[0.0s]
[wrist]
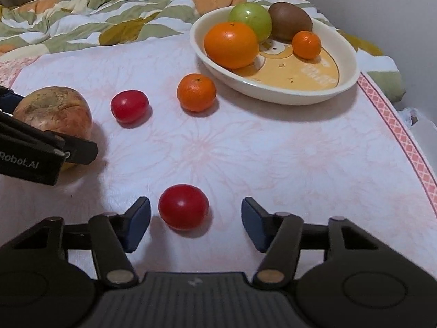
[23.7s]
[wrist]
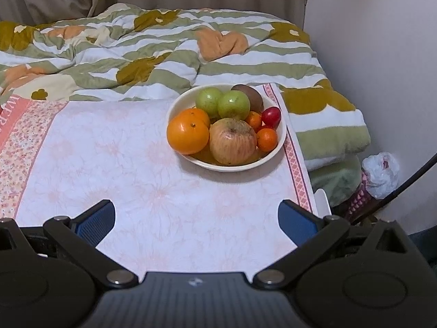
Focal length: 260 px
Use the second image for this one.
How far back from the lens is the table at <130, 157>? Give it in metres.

Estimated at 0.416 m.

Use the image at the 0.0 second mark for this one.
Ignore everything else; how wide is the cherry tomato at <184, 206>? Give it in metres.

My estimate is 0.034 m.

